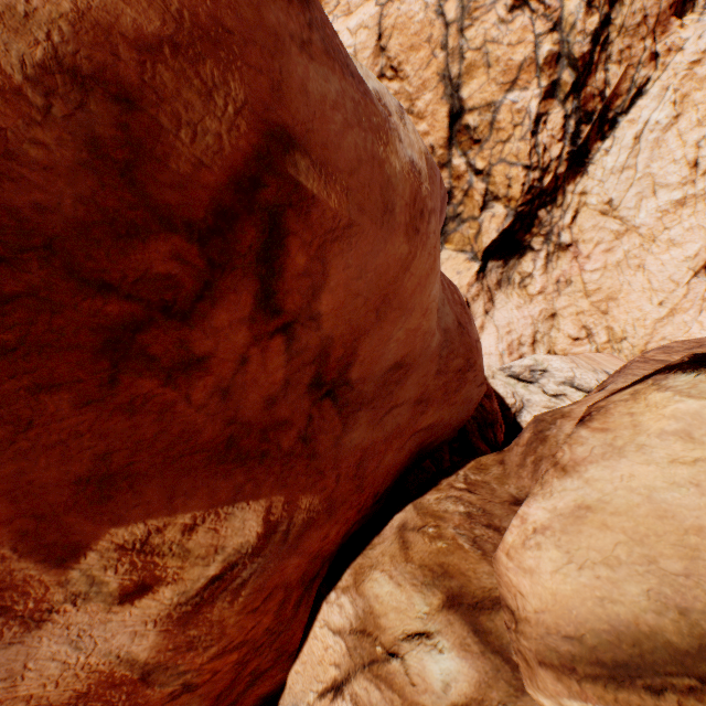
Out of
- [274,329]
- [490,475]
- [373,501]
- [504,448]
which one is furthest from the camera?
[504,448]

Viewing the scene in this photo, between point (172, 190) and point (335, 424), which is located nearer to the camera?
point (172, 190)

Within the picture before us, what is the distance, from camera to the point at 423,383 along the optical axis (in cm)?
662

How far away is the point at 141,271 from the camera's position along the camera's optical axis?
2295 millimetres

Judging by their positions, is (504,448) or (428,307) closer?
(428,307)

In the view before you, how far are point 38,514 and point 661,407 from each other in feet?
20.0

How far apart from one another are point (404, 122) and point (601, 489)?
4.88 meters

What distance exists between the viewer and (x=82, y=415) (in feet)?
8.65

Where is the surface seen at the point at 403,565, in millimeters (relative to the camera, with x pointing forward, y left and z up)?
(5805, -825, -3492)

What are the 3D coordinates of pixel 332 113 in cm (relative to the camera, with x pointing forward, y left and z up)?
(290, 17, 197)

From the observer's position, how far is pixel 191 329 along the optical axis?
2760 mm

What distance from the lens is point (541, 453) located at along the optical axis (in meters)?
7.07

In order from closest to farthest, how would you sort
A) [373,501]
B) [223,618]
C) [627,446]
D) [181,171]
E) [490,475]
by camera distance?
1. [181,171]
2. [627,446]
3. [223,618]
4. [373,501]
5. [490,475]

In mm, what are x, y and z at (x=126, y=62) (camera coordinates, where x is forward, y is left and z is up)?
(1813, 1165, 1493)

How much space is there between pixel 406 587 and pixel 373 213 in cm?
551

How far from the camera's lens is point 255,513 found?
4305 mm

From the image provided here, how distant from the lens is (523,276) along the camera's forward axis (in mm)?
23438

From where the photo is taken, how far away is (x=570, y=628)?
2.93m

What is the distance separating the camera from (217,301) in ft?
9.09

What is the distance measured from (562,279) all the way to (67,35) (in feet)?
84.5

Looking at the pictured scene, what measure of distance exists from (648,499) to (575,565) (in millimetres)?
928

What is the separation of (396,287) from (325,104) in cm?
212

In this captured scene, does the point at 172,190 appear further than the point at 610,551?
No
